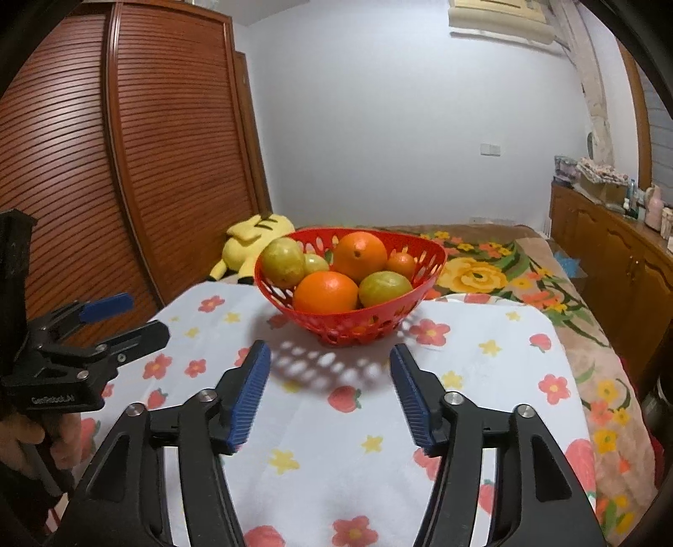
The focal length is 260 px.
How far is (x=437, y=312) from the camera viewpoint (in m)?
0.347

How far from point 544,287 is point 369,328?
914mm

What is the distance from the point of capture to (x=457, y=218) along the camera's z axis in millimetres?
1927

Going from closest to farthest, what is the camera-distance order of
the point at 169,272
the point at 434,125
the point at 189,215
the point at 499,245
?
the point at 169,272
the point at 189,215
the point at 499,245
the point at 434,125

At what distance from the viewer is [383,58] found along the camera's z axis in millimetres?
1427

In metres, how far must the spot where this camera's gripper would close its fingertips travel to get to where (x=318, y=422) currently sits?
0.143

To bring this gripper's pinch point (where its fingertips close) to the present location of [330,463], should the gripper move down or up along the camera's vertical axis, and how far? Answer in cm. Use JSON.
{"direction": "down", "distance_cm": 12.5}

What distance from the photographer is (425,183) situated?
187.9cm

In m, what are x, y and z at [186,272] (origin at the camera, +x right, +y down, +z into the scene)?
(-0.566, -0.027, 0.913)

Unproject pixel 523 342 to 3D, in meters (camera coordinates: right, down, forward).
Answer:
(0.252, 0.082, 0.259)

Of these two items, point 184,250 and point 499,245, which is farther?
point 499,245

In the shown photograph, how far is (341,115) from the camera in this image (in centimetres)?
180.0

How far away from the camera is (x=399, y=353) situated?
108 millimetres

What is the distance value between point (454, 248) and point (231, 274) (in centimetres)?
102.6

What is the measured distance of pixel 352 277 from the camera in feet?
1.112

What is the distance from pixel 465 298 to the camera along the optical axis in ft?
1.970

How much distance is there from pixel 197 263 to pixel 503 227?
1.541 m

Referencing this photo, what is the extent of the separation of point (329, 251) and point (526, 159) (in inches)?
81.25

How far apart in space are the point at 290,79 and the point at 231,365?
2.321 meters

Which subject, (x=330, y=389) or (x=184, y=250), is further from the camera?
(x=184, y=250)

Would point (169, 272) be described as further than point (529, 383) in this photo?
Yes

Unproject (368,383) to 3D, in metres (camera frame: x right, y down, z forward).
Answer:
(0.042, 0.113, 0.263)

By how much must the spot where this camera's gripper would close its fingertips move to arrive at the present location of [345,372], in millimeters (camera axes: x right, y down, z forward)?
(18, 69, 152)

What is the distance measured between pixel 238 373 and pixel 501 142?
2.223 metres

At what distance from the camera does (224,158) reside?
105.9 centimetres

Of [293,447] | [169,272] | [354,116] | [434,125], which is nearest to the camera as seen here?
[293,447]

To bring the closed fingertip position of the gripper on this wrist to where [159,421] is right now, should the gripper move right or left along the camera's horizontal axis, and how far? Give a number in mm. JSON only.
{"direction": "left", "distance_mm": 58}
